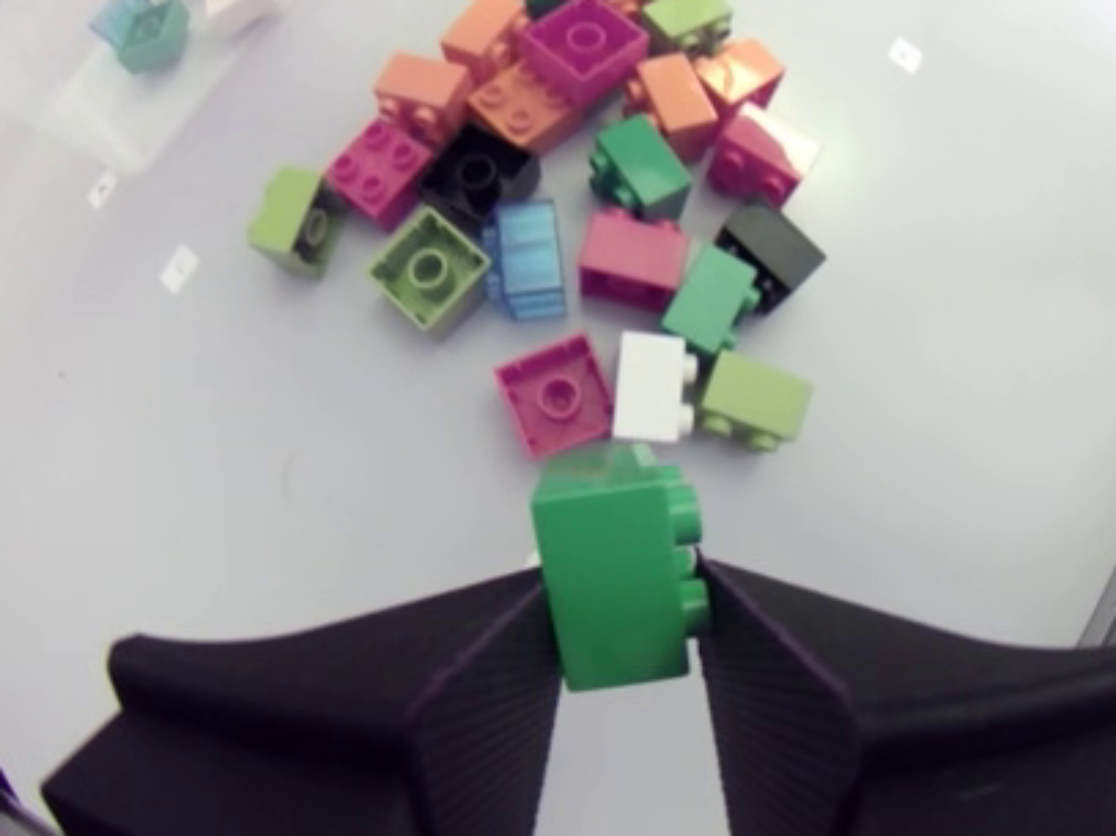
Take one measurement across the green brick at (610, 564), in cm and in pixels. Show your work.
Physical span ≈ 2.4 cm
Opposite edges: (543, 575), (695, 552)
Span in pixels = √((695 − 543)² + (575 − 552)²) = 154 px
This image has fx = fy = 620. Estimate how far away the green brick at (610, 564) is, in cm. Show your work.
Distance from the camera = focal length × physical span / span in pixels = 620 × 2.4 / 154 = 9.7 cm
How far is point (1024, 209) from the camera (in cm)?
23.8
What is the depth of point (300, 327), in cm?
20.9
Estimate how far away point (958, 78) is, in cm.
24.5
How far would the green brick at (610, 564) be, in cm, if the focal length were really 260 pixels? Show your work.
Distance from the camera = focal length × physical span / span in pixels = 260 × 2.4 / 154 = 4.1 cm
